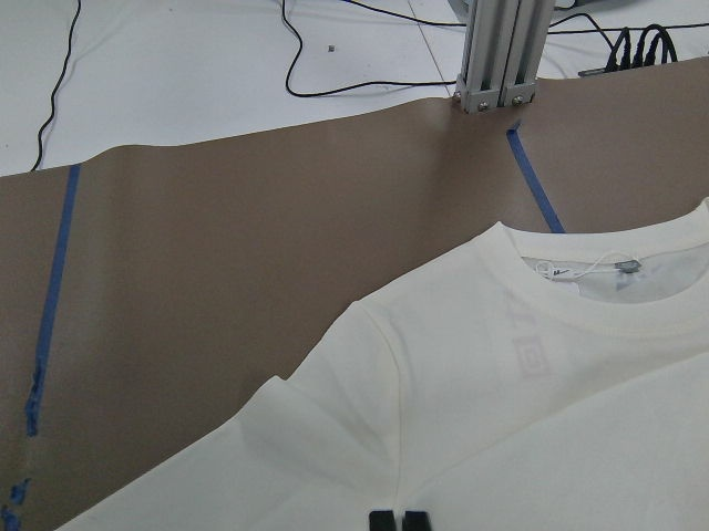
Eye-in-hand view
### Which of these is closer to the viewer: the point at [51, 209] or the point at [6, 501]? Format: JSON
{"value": "point at [6, 501]"}

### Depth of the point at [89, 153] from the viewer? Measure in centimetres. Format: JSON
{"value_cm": 64.6}

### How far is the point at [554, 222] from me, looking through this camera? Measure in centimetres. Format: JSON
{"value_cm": 40.7}

